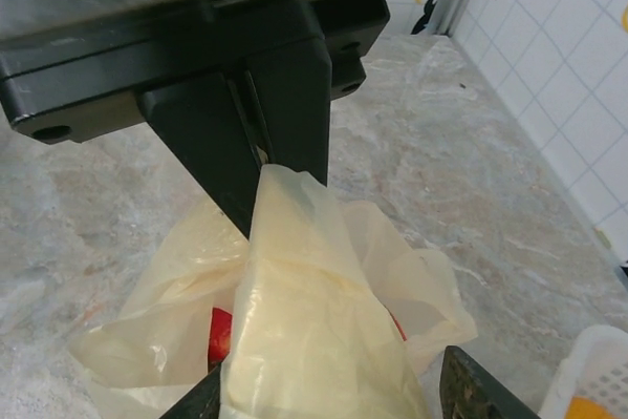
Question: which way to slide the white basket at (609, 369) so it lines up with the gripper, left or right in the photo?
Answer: Left

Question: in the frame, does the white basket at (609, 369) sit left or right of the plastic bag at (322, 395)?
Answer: Right

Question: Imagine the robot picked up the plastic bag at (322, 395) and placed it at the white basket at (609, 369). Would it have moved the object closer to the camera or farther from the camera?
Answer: Farther

